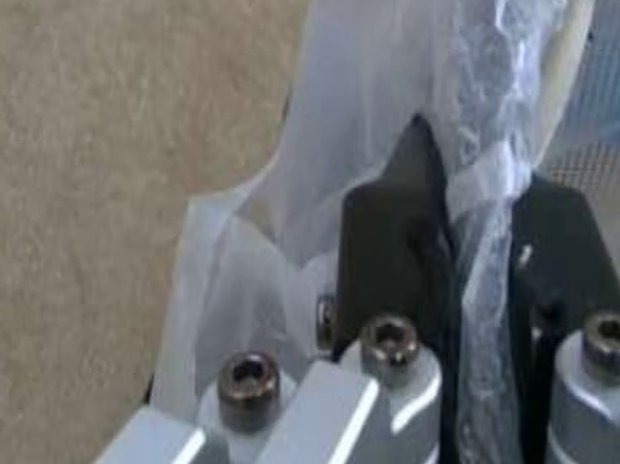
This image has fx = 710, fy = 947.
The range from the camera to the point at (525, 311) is 99 millimeters.
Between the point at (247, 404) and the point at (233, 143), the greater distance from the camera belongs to the point at (233, 143).
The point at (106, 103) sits 454 millimeters from the camera.
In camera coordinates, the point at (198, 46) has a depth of 496 millimeters.
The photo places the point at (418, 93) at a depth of 134 millimeters.
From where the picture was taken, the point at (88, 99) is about 449 millimeters away.
